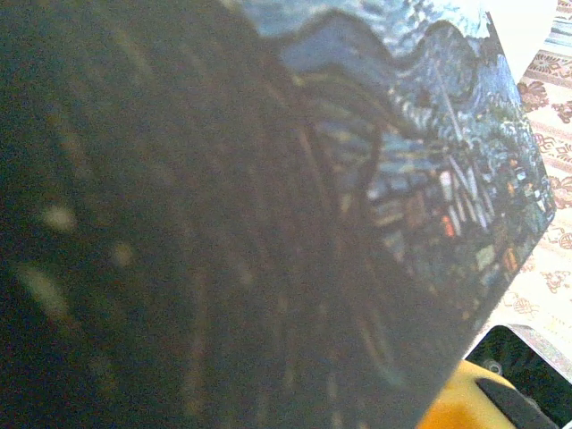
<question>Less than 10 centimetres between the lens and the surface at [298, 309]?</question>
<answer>Yep.</answer>
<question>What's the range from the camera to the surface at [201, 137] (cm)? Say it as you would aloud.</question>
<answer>Four centimetres.</answer>
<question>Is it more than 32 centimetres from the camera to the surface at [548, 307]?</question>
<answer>Yep.</answer>
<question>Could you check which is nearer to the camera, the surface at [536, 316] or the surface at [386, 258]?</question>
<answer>The surface at [386, 258].</answer>
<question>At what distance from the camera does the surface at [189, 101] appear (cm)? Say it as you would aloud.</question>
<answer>Four centimetres.</answer>
